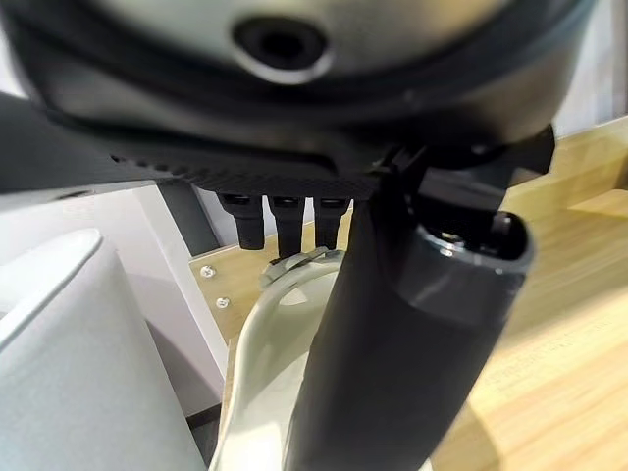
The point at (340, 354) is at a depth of 2.8 inches.
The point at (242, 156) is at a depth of 2.4 inches.
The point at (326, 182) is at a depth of 2.7 inches.
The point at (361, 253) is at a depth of 2.5 inches.
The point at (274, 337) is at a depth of 6.9 inches.
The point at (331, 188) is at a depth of 2.8 inches.
